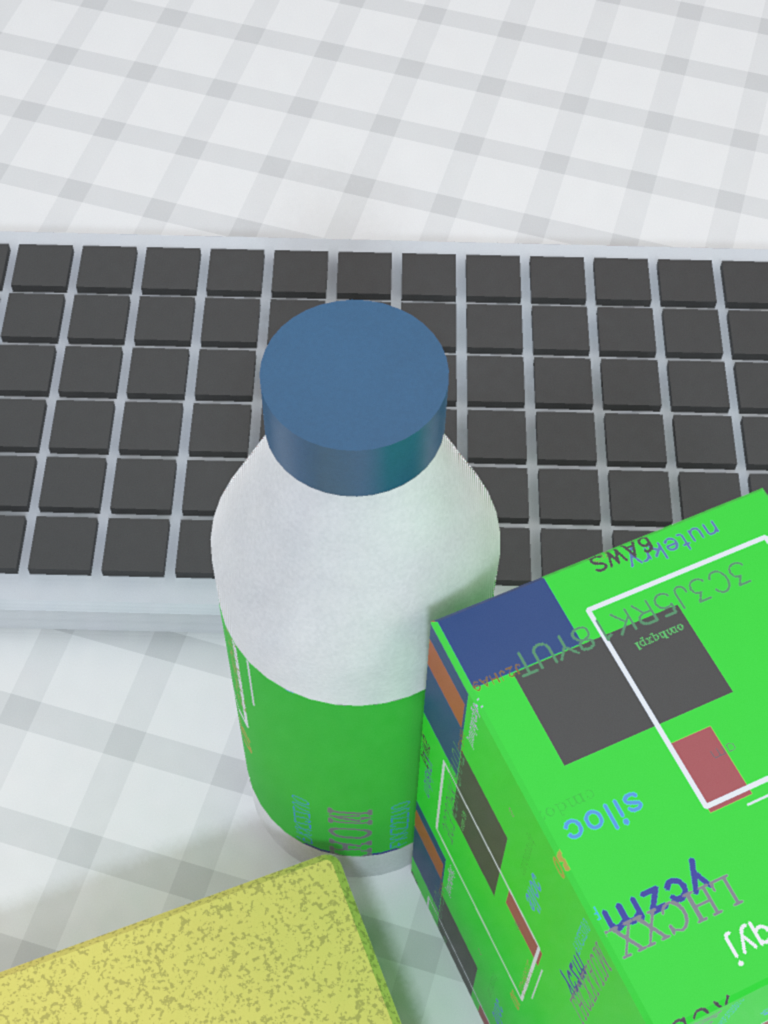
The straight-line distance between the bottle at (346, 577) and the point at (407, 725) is 2 inches.
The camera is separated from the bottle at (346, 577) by 10 inches.
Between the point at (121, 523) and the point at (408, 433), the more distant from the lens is the point at (121, 523).
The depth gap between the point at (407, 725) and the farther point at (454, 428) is 5 inches.
